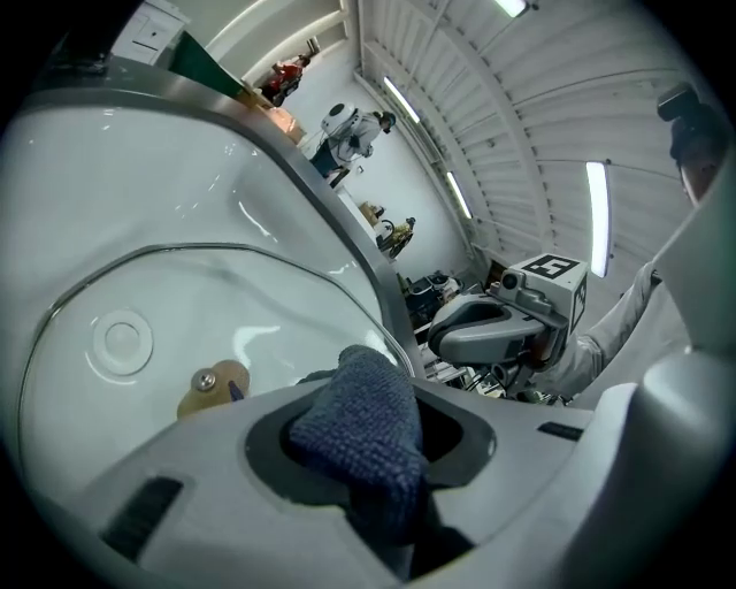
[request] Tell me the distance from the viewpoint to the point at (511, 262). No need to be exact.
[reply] The point at (511, 262) lies at roughly 298 cm from the camera.
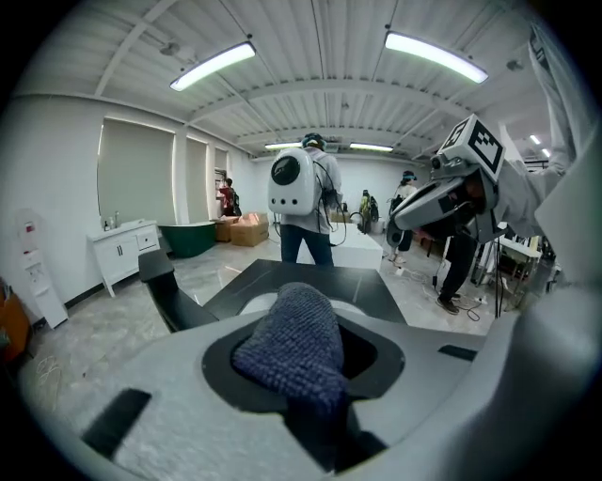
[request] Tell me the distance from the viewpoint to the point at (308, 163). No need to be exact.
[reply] The point at (308, 163) lies at roughly 78 cm from the camera.
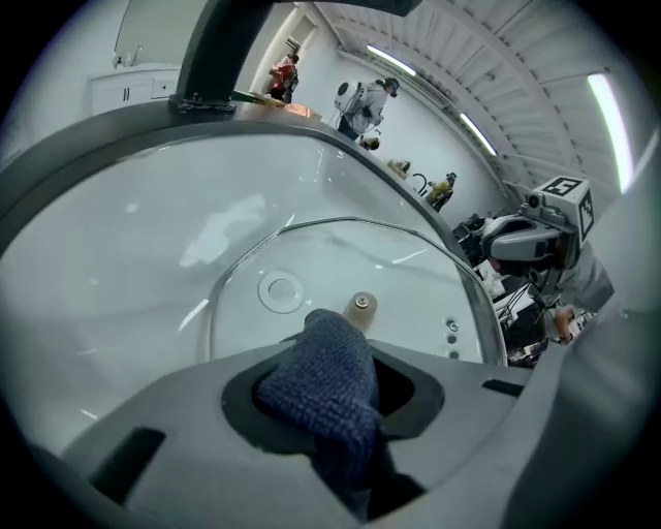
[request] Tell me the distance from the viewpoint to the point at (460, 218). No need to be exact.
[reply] The point at (460, 218) lies at roughly 393 cm from the camera.
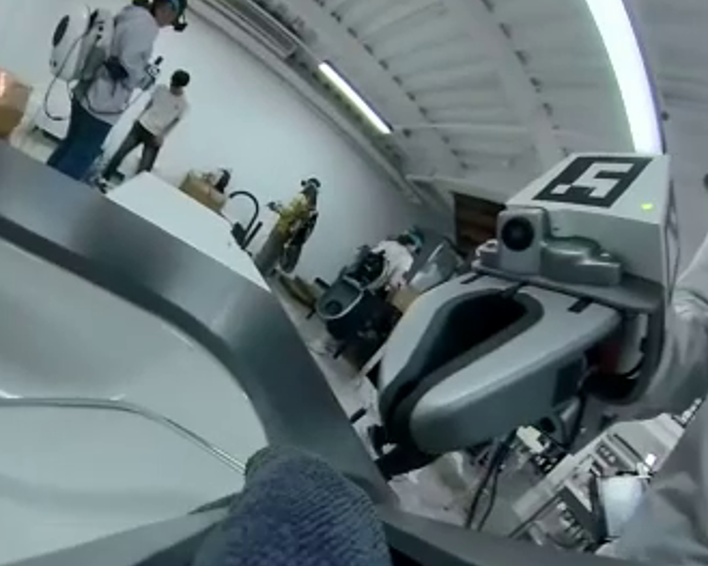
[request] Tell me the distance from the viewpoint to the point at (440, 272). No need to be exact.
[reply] The point at (440, 272) lies at roughly 418 cm from the camera.
